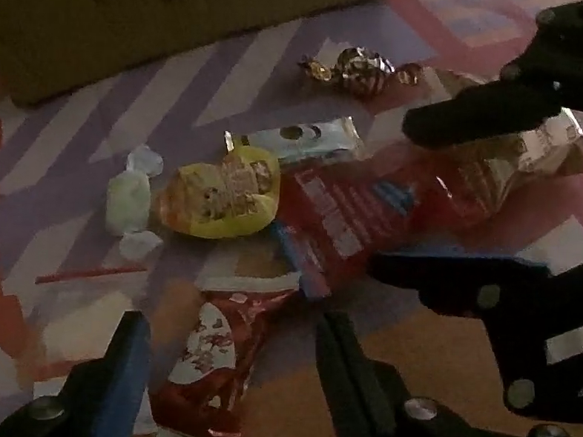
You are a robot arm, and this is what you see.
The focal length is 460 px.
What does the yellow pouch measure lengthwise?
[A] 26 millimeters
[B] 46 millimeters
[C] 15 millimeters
B
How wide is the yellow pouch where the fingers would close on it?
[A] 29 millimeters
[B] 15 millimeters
A
